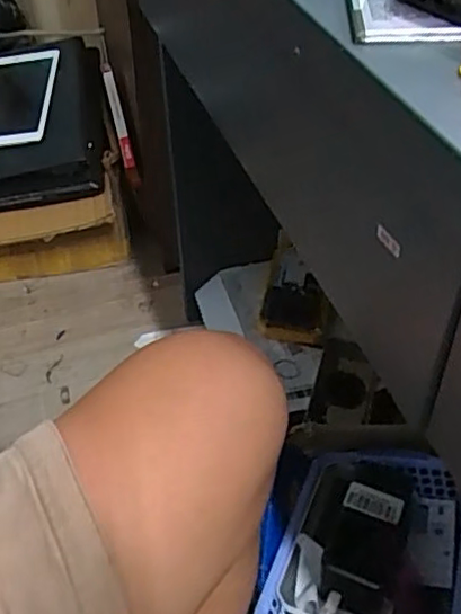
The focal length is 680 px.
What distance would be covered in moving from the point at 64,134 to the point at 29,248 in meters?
0.217

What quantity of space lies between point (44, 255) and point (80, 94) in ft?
0.965

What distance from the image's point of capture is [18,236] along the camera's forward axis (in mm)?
1087

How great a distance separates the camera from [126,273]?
1233mm

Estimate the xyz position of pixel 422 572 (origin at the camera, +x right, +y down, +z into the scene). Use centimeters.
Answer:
(16.9, 23.6, 65.8)

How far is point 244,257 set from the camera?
3.445 feet

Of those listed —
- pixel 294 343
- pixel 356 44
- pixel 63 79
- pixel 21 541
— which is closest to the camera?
pixel 356 44

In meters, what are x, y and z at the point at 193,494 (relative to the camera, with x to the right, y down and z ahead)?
(-0.022, 0.106, 0.403)

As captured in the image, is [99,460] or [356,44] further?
[99,460]

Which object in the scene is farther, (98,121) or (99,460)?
(98,121)

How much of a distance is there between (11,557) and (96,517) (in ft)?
0.155

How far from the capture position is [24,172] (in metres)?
1.079

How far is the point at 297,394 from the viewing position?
36.76 inches

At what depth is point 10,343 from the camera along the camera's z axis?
3.689ft

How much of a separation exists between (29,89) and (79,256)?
0.312 metres

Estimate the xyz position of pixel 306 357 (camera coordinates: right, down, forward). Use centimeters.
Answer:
(10.2, 6.8, 96.2)

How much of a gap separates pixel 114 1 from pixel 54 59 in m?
0.174

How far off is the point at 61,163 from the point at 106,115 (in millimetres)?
119

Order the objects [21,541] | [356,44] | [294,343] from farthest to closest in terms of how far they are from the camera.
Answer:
1. [294,343]
2. [21,541]
3. [356,44]

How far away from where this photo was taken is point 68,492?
0.374 metres

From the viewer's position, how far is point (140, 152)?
1.042 meters

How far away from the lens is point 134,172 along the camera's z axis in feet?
3.499
